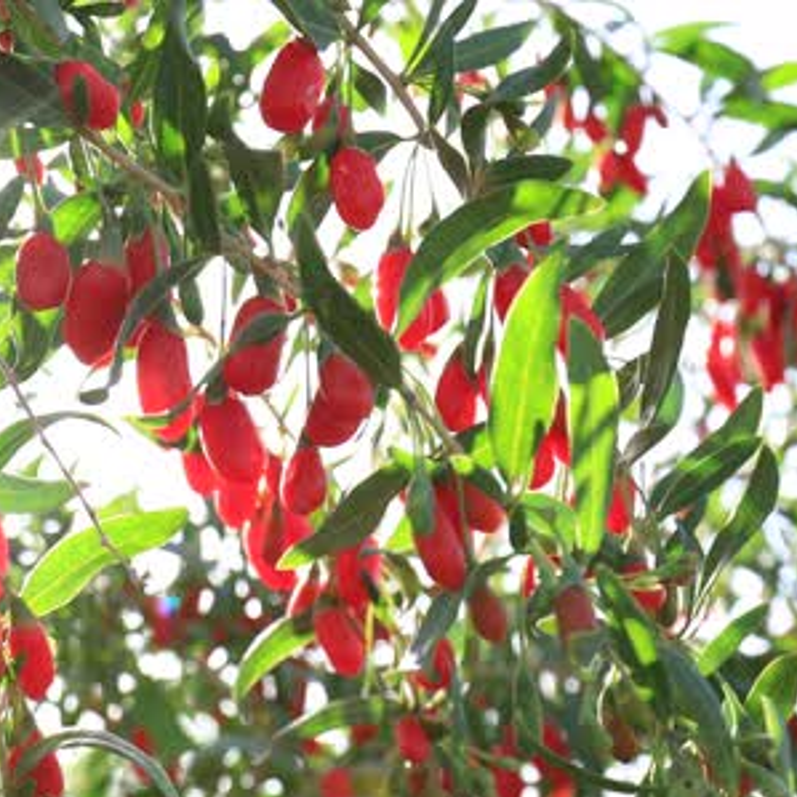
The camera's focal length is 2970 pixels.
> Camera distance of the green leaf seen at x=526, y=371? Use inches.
19.7
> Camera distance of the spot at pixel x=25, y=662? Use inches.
21.2
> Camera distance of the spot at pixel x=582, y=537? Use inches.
19.9
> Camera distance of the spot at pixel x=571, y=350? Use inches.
19.6
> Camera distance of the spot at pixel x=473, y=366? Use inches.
21.5
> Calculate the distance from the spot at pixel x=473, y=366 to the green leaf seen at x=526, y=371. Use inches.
1.8
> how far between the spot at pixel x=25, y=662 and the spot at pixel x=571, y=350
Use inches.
4.5
